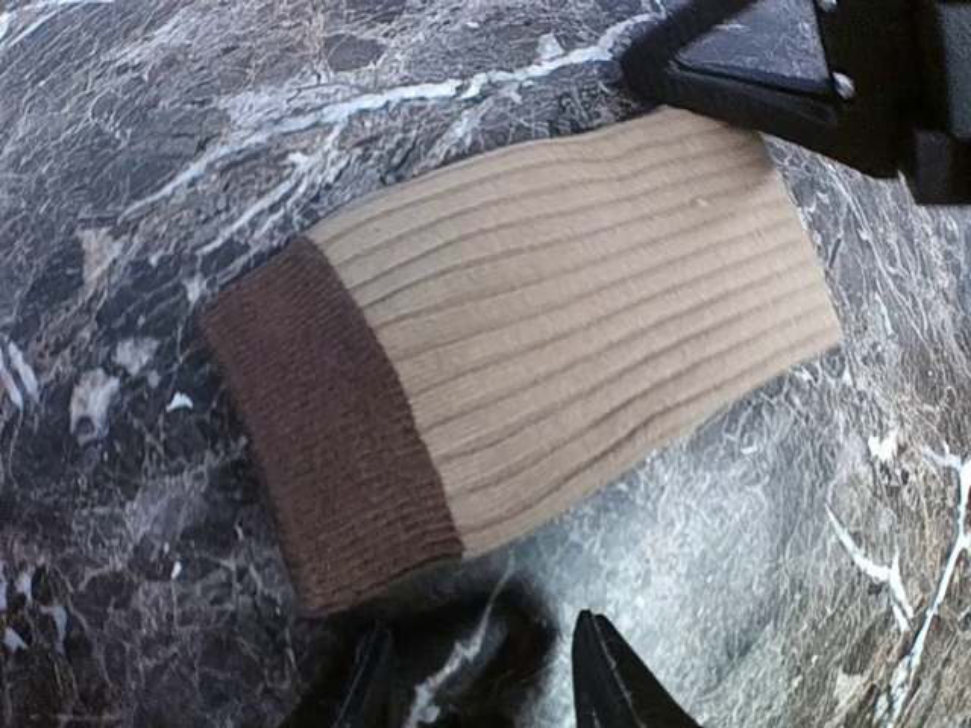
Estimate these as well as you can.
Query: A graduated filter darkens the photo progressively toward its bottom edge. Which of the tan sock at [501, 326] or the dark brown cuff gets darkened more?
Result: the dark brown cuff
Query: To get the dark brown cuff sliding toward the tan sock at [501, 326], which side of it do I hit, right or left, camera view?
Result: left
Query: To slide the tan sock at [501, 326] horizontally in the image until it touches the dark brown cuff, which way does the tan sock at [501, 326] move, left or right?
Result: left
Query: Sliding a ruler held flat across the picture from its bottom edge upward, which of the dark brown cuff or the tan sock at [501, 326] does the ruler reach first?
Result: the dark brown cuff
